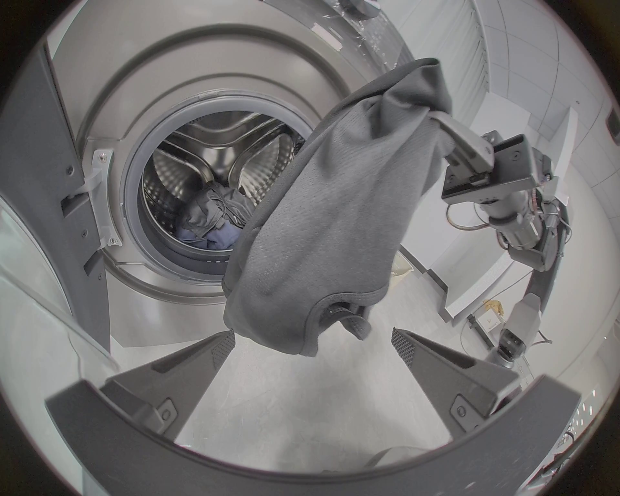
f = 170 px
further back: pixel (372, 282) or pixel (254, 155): pixel (254, 155)
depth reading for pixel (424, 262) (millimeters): 2074
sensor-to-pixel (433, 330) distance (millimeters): 1137
